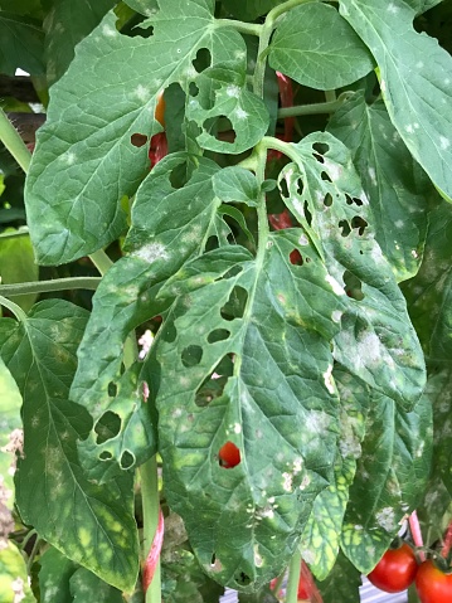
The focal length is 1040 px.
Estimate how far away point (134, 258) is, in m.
0.378
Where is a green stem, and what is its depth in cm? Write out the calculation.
Location: (314, 107)
Opposite edges: (278, 115), (349, 97)
Size in pixels = √((349 - 278)² + (115 - 97)²) = 73 px
True size ≈ 3.4 cm
Distance from the camera = focal length · true size / size in pixels = 1040 · 3.4 / 73 = 48.4 cm
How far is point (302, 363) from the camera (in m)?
0.360
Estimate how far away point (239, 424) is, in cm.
34.9
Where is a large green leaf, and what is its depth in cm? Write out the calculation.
Location: (137, 300)
Opposite edges: (92, 473), (185, 156)
Size in pixels = √((185 - 92)² + (473 - 156)²) = 330 px
True size ≈ 12.1 cm
Distance from the camera = focal length · true size / size in pixels = 1040 · 12.1 / 330 = 38.1 cm
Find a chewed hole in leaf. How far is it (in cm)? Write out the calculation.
Location: (214, 383)
Opposite edges: (198, 405), (231, 359)
Size in pixels = √((231 - 198)² + (405 - 359)²) = 57 px
True size ≈ 2.2 cm
Distance from the camera = focal length · true size / size in pixels = 1040 · 2.2 / 57 = 40.1 cm
